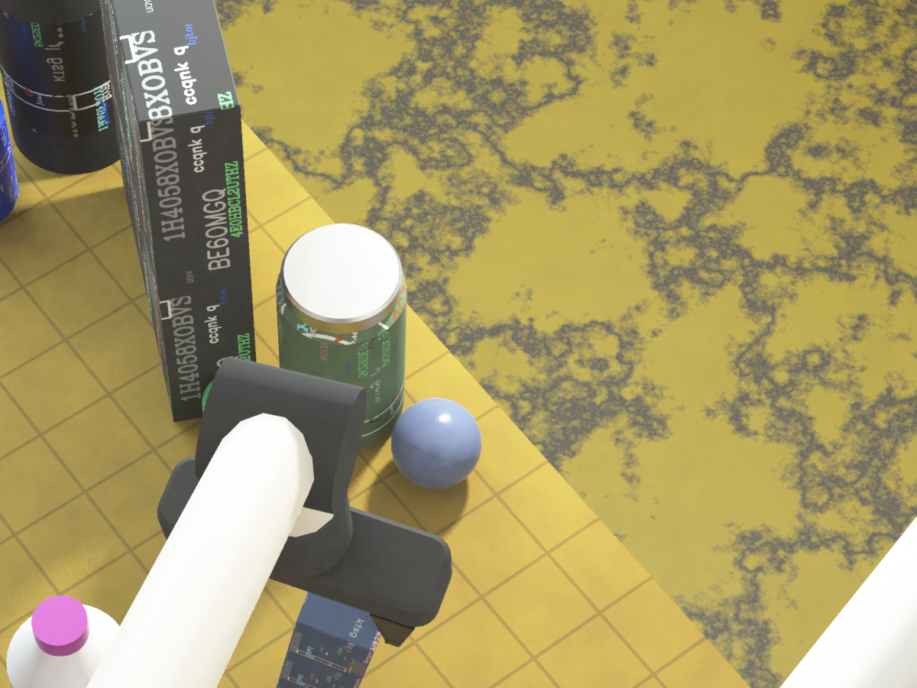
At what distance from the camera does the box at pixel (328, 646) appear? (Unit: m)
Answer:
1.28 meters
What's the distance between the bottle at pixel (59, 645) and the box at pixel (328, 646)? (Unit: m)
Answer:
0.16 meters
Compute the norm of the vector from the jar at pixel (346, 316) to the ball at pixel (435, 443). (Unit: m)
Answer:
0.11 meters
In this picture, how far from the camera is point (738, 96)? (Unit: m)
Answer:
2.67 meters
Point (124, 102) to point (766, 81), how far? (Unit: m)
Answer:
1.34 meters
If I drew a straight line from point (102, 43) to point (137, 49), how long would it be? (Unit: m)
Answer:
0.25 meters
From where this photo was taken, how far away is the bottle at pixel (59, 645)? (Unit: m)
Answer:
1.34 meters
